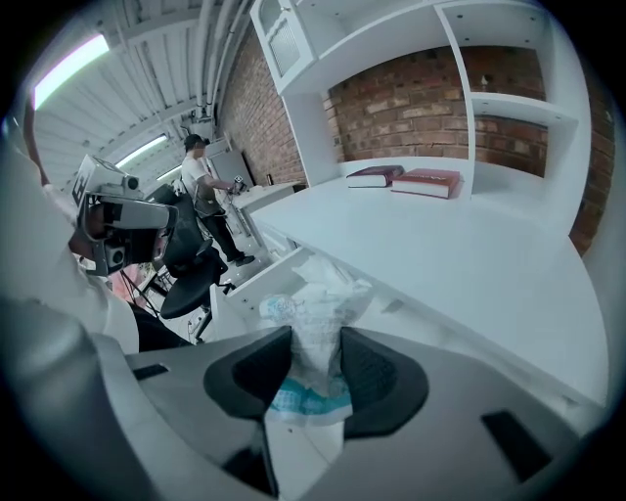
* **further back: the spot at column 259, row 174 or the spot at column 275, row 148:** spot at column 259, row 174
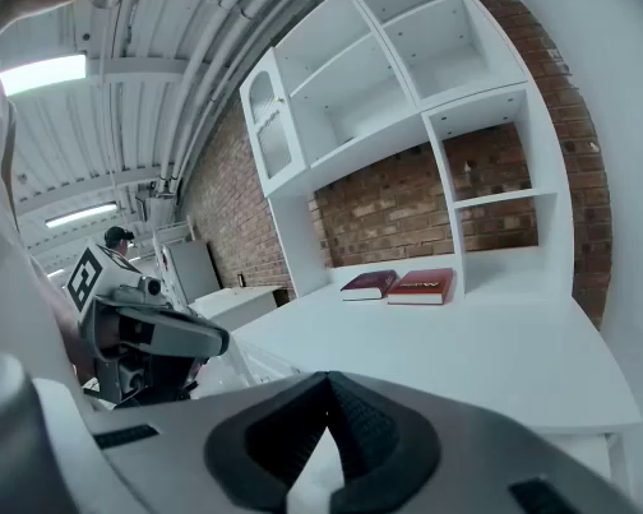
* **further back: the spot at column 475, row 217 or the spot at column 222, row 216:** spot at column 222, row 216
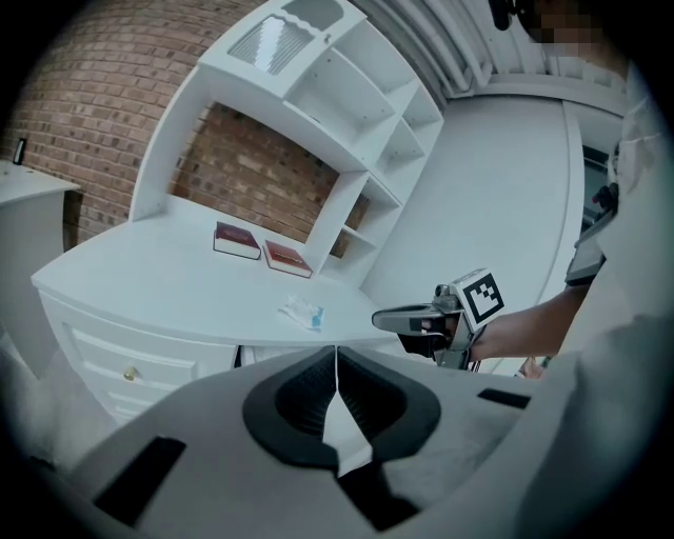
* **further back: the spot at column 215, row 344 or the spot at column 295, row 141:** spot at column 295, row 141
